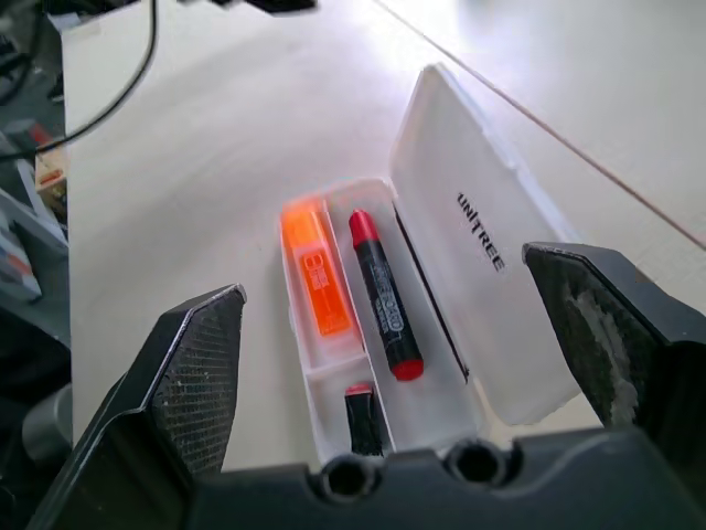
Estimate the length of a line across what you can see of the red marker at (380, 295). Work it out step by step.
Physical size ≈ 1.7 cm
Edge pixels: (370, 300), (397, 290)
Size in the image = √((397 - 370)² + (300 - 290)²) = 29 px
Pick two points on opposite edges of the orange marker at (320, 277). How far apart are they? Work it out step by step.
Physical size ≈ 2.2 cm
Edge pixels: (302, 284), (335, 273)
Size in the image = √((335 - 302)² + (284 - 273)²) = 35 px
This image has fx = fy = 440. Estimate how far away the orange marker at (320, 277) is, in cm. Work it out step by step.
Distance from the camera = focal length × physical size / size in the image = 440 × 2.2 / 35 = 27.7 cm
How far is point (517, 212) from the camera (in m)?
0.182
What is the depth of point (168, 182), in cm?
36.0
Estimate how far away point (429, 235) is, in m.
0.253
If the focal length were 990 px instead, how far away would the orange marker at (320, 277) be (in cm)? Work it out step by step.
Distance from the camera = focal length × physical size / size in the image = 990 × 2.2 / 35 = 62.2 cm
